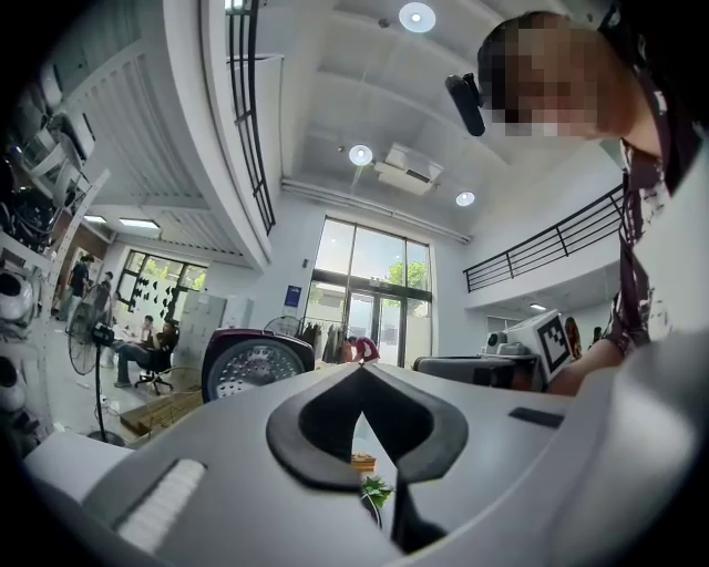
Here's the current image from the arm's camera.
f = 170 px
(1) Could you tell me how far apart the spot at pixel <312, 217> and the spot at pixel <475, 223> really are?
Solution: About 5.53 meters.
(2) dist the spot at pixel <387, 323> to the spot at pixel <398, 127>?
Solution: About 5.09 meters.
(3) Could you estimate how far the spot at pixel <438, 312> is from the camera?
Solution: About 4.61 meters.
